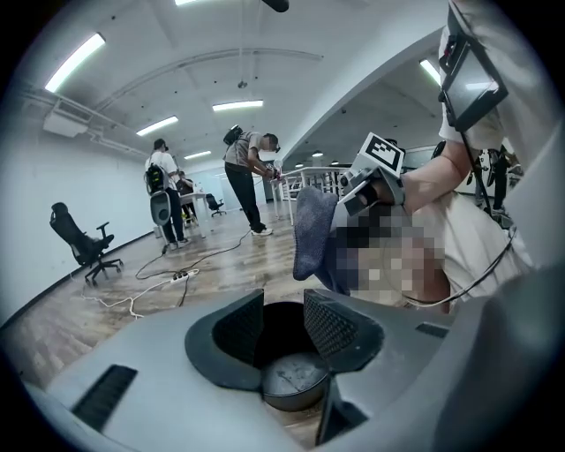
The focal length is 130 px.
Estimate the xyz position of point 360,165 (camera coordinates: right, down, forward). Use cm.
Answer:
(11.2, -8.9, 17.0)

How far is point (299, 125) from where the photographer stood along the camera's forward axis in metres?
3.392

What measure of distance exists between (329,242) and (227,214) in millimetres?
4653

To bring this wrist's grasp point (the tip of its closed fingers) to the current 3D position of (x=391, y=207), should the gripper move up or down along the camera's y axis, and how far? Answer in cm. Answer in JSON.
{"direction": "up", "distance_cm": 7.9}

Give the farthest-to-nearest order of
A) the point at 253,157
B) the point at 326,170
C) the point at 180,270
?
1. the point at 326,170
2. the point at 253,157
3. the point at 180,270

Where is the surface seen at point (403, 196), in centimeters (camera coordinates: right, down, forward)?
(16.7, -4.1, 14.7)

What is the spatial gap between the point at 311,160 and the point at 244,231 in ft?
14.482

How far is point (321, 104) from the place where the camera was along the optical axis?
7.317ft

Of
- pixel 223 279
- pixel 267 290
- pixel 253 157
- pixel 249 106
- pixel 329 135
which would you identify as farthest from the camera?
pixel 329 135

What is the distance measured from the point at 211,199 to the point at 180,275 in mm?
4375

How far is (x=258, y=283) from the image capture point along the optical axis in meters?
0.791

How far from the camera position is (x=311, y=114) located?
8.859ft

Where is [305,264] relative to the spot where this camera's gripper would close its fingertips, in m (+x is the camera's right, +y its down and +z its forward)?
(0.016, -0.010, 0.034)

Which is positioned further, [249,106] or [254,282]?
[249,106]

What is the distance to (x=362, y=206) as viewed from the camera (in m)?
0.159

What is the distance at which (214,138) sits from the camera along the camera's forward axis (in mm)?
3737

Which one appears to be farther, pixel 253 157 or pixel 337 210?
pixel 253 157

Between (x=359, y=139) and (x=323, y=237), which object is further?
(x=359, y=139)

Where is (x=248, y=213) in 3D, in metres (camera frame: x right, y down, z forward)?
(-0.438, -0.158, 1.608)

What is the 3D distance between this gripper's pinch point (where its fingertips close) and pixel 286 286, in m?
0.699

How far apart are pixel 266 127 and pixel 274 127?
0.915 feet

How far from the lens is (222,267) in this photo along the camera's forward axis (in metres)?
1.038

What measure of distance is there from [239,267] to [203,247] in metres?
0.872

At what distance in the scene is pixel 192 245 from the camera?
1.675m

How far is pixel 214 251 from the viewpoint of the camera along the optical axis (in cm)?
138.9

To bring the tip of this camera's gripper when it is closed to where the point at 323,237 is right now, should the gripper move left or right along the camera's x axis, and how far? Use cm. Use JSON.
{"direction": "right", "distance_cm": 3.9}

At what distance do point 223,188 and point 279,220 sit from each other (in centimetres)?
359.3
